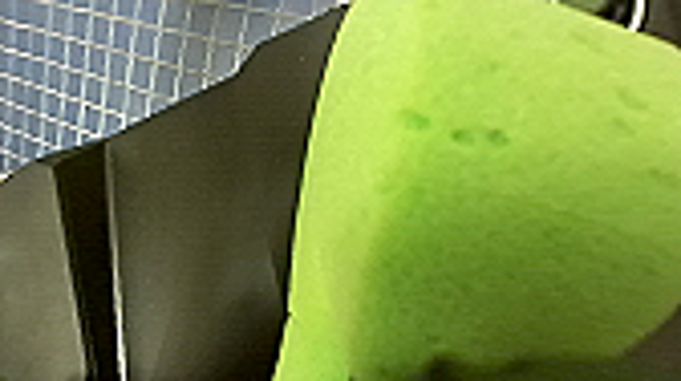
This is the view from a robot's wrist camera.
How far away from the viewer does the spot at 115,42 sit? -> Around 596 mm.
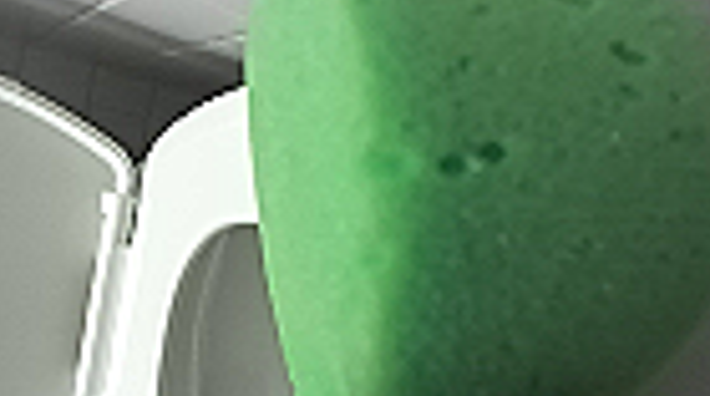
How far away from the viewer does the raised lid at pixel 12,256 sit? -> Around 346 mm.
